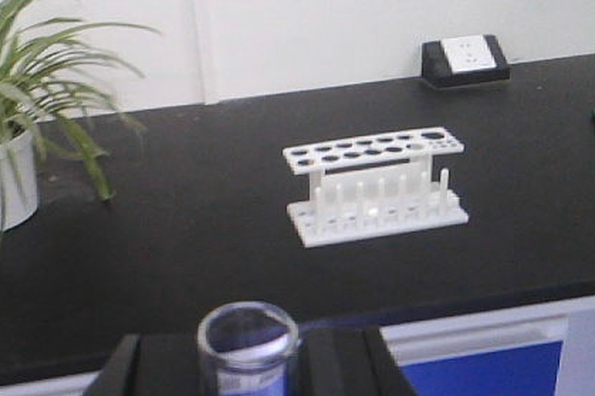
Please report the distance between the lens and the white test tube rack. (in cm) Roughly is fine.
90 centimetres
